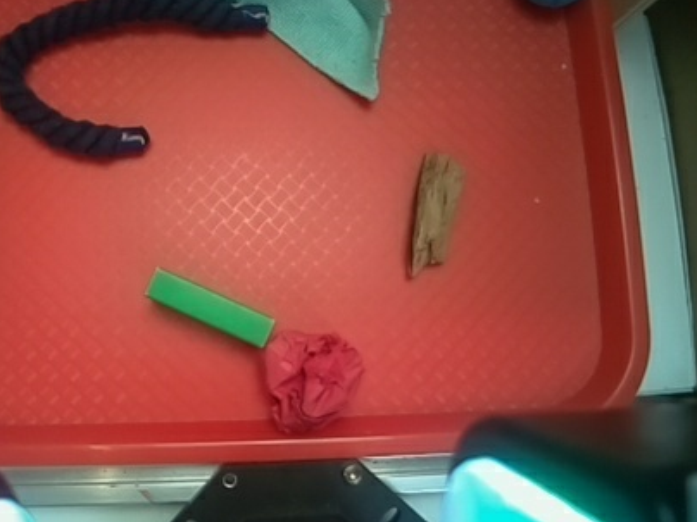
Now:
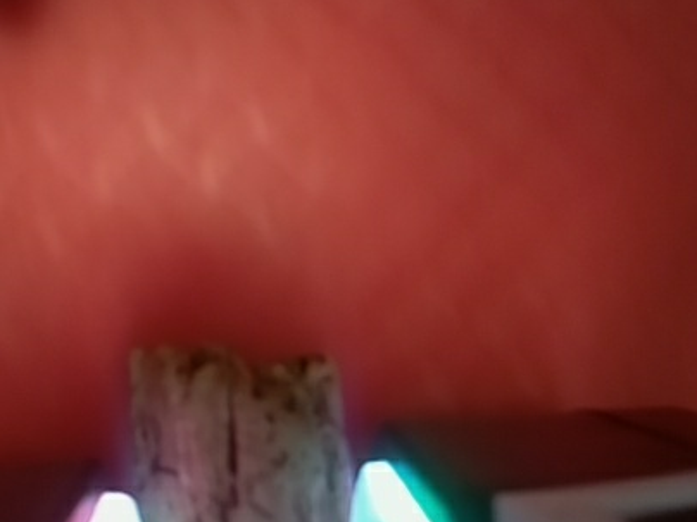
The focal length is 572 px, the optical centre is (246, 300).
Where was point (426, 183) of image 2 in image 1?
[467, 152]
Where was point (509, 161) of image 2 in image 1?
[485, 149]
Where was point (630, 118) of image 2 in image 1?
[514, 140]
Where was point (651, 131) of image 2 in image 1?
[519, 143]
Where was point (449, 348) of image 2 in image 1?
[473, 188]
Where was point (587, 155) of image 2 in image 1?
[503, 148]
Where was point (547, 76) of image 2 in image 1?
[493, 131]
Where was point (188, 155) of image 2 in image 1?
[418, 145]
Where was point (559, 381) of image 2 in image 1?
[499, 197]
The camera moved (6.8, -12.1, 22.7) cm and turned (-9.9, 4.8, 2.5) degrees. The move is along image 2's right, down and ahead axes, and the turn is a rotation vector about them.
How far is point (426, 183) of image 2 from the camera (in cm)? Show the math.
Same point in image 1: (467, 152)
Lens distortion: small
Without the rotation = (467, 152) rotated by (9.9, -4.8, -2.5) degrees = (416, 37)
Disparity in y = 37 - 183 = -146 px
Pixels from centre = 37 - 300 = -263 px
Depth = (focal length * move down - pixels from centre * move ahead) / disparity = (572 * (-12.1) - (-263) * 22.7) / (-146) = (-6921.2 - (-5970.1)) / (-146) = -951.1 / (-146) = 6.5 cm
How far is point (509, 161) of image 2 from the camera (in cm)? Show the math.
Same point in image 1: (485, 149)
Lens distortion: small
Without the rotation = (485, 149) rotated by (9.9, -4.8, -2.5) degrees = (435, 34)
Disparity in y = 34 - 161 = -127 px
Pixels from centre = 34 - 300 = -266 px
Depth = (focal length * move down - pixels from centre * move ahead) / disparity = (572 * (-12.1) - (-266) * 22.7) / (-127) = (-6921.2 - (-6038.2)) / (-127) = -883 / (-127) = 7.0 cm
